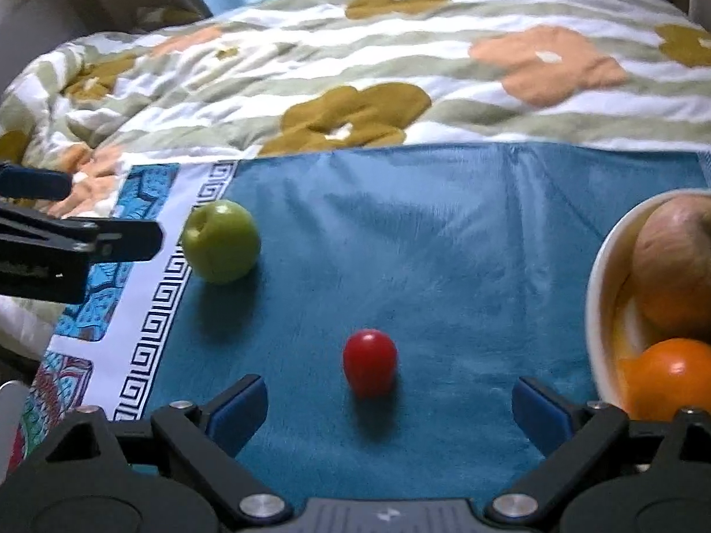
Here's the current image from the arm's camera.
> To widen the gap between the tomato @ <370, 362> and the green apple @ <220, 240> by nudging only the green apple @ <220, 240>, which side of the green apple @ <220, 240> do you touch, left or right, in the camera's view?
Right
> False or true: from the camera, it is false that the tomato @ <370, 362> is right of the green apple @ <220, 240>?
False
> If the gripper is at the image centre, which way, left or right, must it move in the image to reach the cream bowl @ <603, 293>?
Right
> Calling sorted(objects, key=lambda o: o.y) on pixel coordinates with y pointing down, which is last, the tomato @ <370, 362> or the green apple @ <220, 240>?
The tomato
